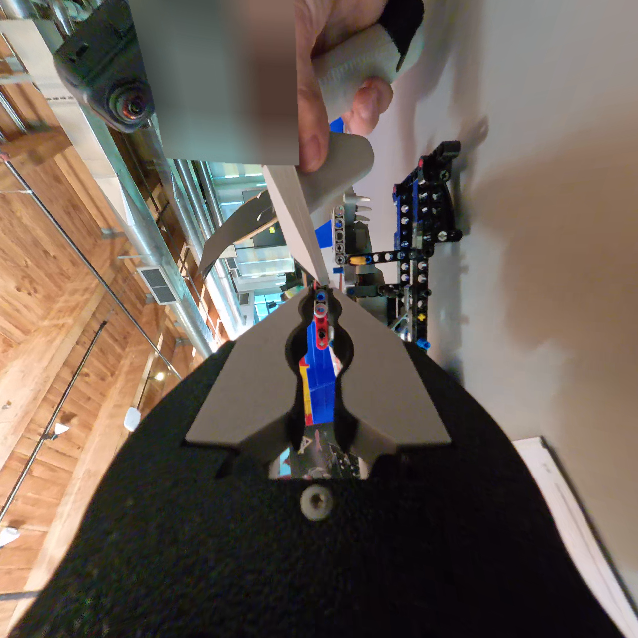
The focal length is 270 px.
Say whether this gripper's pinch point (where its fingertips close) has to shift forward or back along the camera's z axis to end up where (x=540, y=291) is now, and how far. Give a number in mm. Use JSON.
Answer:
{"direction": "back", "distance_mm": 38}

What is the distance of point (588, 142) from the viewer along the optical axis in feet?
0.295

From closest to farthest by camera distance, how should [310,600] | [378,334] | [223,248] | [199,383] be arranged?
[310,600] → [199,383] → [378,334] → [223,248]

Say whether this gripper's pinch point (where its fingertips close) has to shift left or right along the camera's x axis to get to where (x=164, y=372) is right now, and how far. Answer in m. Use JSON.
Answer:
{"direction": "left", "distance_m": 2.847}

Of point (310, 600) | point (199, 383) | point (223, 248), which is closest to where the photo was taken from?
point (310, 600)

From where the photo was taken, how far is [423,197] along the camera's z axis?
0.520 feet

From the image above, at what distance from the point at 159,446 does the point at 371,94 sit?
193 millimetres

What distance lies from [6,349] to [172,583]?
3.651 m

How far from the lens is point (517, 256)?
124 mm

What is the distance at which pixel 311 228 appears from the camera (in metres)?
0.137

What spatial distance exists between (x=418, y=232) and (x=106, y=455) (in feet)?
13.520

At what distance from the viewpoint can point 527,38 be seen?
0.106 m

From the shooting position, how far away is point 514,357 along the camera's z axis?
0.134 metres

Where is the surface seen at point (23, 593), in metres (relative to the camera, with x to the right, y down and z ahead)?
(-1.997, 1.858, 1.809)

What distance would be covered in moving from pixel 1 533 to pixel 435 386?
3575mm

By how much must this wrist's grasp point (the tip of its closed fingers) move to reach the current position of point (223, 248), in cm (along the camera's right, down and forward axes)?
(-39.8, -27.9, 95.9)

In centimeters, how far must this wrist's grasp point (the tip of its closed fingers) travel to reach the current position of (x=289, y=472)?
62.9

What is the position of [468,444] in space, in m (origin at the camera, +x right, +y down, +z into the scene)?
(0.036, 0.030, 0.064)

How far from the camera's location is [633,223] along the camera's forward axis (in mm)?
81

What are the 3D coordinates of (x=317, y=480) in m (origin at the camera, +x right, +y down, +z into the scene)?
(0.000, 0.032, 0.053)

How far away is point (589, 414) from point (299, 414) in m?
0.111

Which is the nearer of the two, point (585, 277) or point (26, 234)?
point (585, 277)

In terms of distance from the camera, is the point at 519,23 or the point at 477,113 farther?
the point at 477,113

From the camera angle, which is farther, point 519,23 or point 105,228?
point 105,228

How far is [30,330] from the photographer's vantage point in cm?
262.8

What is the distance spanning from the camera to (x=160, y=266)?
11.873ft

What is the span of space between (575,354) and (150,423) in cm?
14.7
